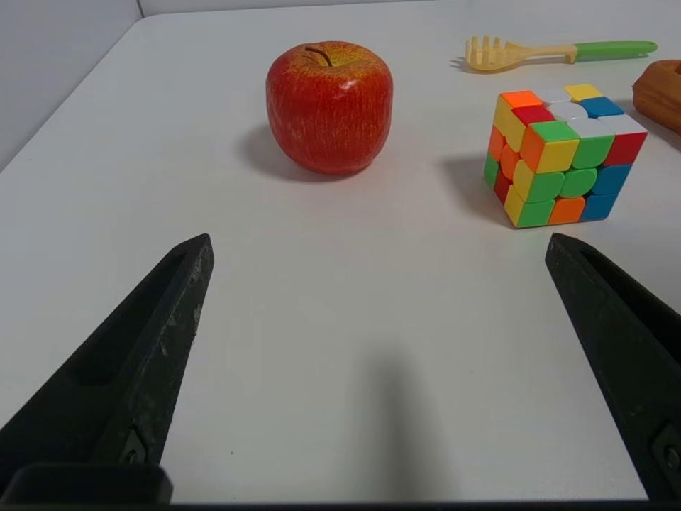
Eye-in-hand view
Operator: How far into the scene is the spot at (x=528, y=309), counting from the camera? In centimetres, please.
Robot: 25.2 centimetres, roughly.
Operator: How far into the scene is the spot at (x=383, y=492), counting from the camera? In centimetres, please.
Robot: 19.3 centimetres, roughly.
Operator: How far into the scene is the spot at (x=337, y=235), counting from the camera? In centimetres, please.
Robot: 30.0 centimetres, roughly.
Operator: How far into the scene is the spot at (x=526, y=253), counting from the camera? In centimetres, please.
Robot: 28.0 centimetres, roughly.
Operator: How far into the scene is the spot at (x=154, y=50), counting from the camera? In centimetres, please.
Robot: 54.5 centimetres, roughly.
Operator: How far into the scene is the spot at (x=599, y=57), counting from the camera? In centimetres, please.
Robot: 45.8 centimetres, roughly.
